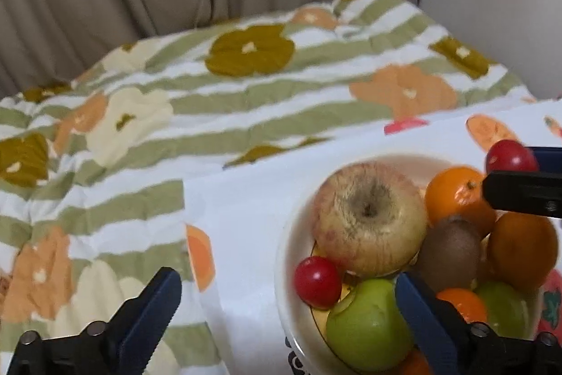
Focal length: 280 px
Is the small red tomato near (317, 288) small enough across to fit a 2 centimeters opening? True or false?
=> False.
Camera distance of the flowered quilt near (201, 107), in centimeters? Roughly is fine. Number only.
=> 60
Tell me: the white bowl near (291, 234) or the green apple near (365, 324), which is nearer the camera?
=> green apple
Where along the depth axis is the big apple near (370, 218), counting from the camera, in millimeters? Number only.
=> 146
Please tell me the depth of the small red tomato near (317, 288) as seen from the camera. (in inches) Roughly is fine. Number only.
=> 6
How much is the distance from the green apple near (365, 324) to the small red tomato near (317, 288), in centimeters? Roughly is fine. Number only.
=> 4
